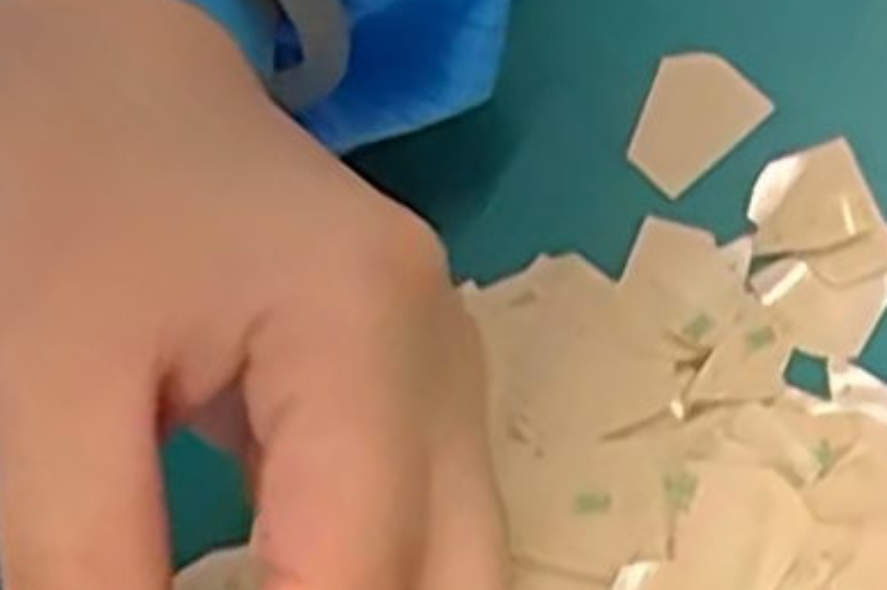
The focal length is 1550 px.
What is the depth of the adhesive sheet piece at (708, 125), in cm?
31.7
